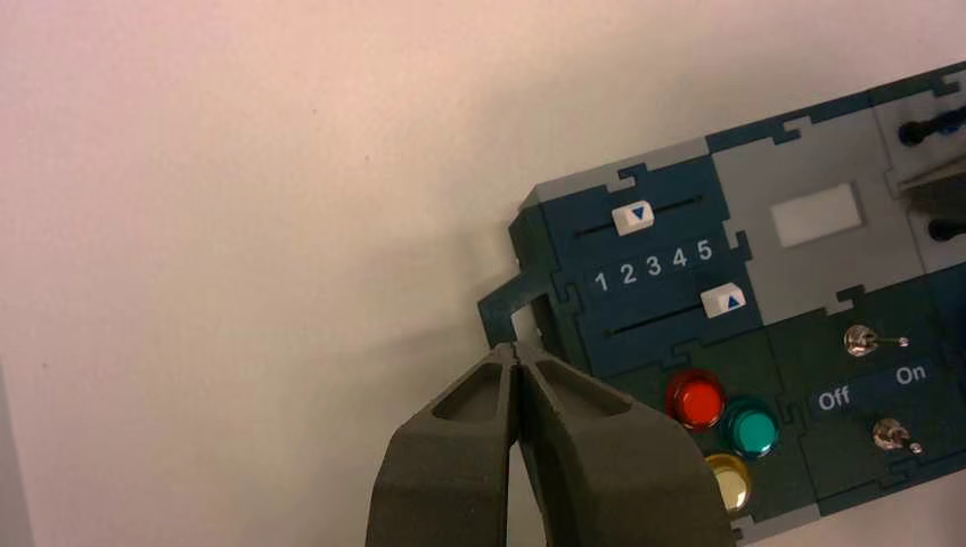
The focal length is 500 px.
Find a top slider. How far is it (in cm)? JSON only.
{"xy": [632, 217], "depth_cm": 25.2}
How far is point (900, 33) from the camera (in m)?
0.372
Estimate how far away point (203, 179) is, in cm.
34.3
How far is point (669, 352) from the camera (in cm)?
26.6
